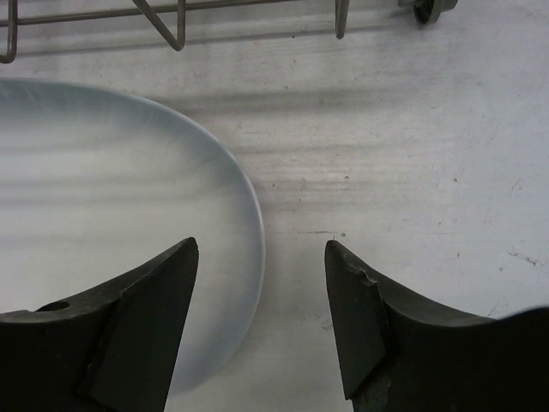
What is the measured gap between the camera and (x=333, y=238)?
0.20 meters

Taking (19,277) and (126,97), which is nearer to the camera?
(126,97)

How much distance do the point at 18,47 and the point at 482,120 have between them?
313 mm

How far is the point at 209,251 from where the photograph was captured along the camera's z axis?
0.678 ft

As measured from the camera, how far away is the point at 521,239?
0.618 ft

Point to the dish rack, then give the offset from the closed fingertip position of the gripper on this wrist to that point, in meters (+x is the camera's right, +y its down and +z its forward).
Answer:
(156, 21), offset (-0.069, -0.138, 0.063)

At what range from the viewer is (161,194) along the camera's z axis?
0.22m

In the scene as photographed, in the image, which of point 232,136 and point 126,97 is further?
point 232,136

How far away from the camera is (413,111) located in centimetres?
19.9

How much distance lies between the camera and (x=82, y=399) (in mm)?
65

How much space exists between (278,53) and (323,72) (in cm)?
3.2

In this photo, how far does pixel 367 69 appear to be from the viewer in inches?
8.03

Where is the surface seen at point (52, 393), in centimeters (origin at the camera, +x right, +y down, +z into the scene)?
(-3.7, 3.1, 5.6)

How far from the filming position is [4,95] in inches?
8.24

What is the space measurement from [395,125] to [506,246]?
9.4 centimetres

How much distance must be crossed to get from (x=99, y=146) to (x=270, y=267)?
0.451 ft

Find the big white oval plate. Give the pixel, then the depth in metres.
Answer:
(103,189), 0.222 metres

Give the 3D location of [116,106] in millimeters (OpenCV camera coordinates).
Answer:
(-95, -63, 200)

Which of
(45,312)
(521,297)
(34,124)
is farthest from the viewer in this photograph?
(34,124)
